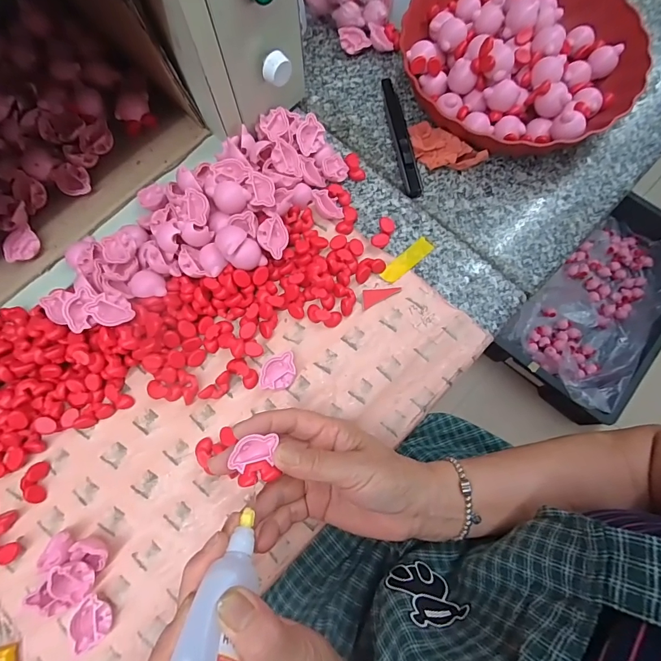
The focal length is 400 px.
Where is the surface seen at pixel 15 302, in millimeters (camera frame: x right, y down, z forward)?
(-286, -25, 361)

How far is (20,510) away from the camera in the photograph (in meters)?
0.332

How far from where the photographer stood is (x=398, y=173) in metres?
0.424

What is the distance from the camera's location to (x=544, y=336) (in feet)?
3.605

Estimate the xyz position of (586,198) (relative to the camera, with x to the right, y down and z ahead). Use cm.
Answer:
(26.7, -13.8, 41.5)

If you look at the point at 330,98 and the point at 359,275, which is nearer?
the point at 359,275

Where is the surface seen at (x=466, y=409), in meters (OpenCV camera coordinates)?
(0.353, 0.204, 1.027)

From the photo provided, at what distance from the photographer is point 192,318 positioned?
1.140ft

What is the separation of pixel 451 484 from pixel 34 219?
44.6 centimetres

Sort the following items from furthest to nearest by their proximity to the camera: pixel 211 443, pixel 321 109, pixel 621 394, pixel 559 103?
pixel 621 394 > pixel 321 109 > pixel 559 103 > pixel 211 443

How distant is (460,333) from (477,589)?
0.653ft

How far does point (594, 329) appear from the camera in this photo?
1.107m

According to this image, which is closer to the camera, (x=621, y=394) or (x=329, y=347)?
(x=329, y=347)

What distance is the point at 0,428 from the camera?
0.334 m

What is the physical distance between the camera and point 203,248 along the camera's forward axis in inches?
13.90

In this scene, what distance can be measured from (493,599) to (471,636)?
2.7cm

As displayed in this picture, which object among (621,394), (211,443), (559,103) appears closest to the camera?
(211,443)

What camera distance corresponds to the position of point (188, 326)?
13.67 inches

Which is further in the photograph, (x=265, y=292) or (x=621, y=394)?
(x=621, y=394)

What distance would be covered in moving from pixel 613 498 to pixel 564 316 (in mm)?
941

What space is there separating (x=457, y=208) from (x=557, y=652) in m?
0.360

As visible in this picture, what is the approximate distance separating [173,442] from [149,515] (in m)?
0.059

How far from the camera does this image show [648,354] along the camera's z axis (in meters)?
0.993
